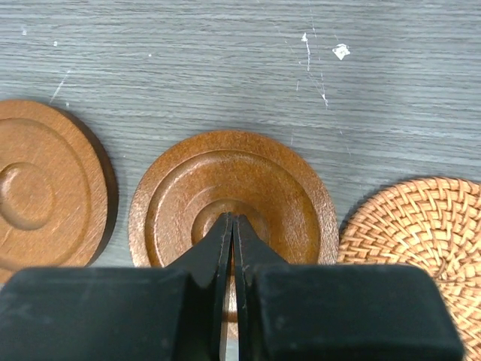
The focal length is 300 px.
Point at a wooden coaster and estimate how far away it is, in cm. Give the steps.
Pixel: (218, 172)
Edges: (133, 199), (329, 196)
Span in pixels = sqrt((329 - 133)^2 + (199 - 196)^2) = 196 px
Real span ≈ 10.0 cm
Depth = focal length * real span / span in pixels = 300 * 10.0 / 196 = 15.3 cm
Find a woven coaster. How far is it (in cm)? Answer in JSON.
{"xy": [422, 223], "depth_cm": 14.2}
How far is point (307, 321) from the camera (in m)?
0.031
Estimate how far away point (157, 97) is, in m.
0.162
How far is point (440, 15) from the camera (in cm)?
13.9
